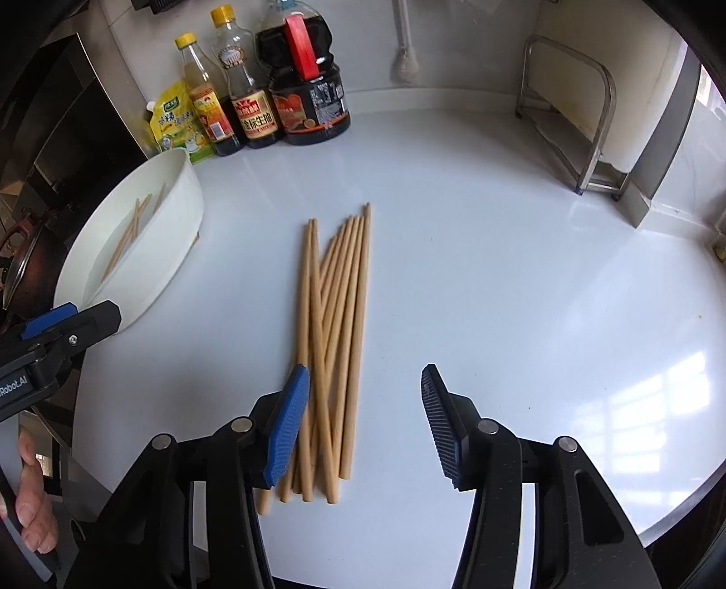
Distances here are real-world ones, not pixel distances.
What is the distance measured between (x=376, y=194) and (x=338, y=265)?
10.0 centimetres

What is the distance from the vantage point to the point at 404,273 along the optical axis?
224mm

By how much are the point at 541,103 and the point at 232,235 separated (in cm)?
52.3

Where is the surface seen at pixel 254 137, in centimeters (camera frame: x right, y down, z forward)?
(-17.2, -26.8, 35.0)

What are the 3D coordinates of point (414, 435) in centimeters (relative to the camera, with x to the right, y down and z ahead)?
(3.2, 8.3, 16.7)

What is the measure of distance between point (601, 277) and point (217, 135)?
0.551 m

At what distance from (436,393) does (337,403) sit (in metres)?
0.099

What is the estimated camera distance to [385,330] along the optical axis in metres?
0.204

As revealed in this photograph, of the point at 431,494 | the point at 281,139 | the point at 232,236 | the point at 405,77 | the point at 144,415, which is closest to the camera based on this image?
the point at 431,494

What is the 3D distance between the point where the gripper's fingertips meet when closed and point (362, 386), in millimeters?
61

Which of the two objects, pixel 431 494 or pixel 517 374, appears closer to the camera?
pixel 431 494

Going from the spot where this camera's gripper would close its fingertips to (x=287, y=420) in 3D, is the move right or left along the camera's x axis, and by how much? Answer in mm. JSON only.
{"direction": "left", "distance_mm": 28}

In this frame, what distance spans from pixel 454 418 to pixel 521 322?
14.5 cm

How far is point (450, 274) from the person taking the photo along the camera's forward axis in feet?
0.716

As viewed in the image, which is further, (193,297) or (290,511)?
(193,297)

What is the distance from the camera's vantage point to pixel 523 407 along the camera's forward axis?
6.41 inches

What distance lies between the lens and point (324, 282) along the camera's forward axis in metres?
0.227

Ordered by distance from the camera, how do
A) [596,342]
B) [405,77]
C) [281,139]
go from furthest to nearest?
[281,139] > [405,77] > [596,342]

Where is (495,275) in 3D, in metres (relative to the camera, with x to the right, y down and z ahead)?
(0.108, -0.027, 0.212)

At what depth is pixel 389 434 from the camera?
0.558ft

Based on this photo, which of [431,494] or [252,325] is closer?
[431,494]

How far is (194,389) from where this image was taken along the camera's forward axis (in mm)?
201

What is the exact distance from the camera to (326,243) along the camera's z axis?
250 millimetres

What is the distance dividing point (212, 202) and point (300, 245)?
18.4 cm

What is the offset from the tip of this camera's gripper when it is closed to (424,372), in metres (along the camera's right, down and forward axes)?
(0.025, -0.009, -0.012)

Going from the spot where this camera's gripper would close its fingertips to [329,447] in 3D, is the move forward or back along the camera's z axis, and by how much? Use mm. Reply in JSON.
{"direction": "forward", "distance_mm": 35}

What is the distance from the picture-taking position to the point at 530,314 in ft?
0.632
